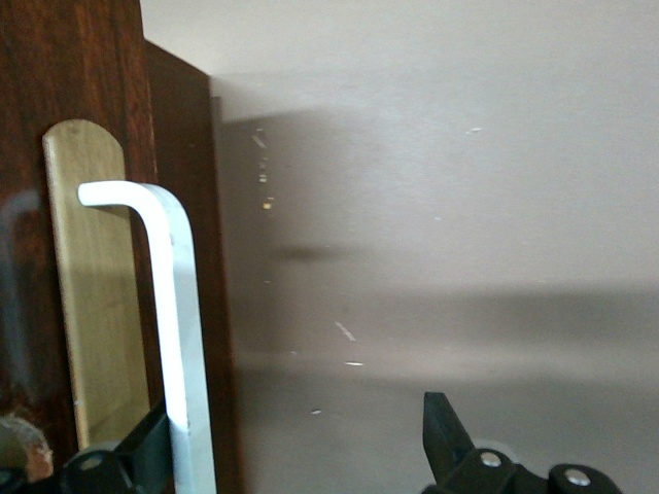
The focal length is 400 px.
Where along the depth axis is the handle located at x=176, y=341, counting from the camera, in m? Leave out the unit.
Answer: 0.123
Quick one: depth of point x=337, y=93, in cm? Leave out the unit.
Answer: 25.4
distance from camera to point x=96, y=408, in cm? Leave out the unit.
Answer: 13.9
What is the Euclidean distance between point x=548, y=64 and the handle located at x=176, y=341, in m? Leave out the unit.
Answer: 0.234
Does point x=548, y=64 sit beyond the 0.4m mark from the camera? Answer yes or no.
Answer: No
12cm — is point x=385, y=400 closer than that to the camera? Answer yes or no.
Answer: No
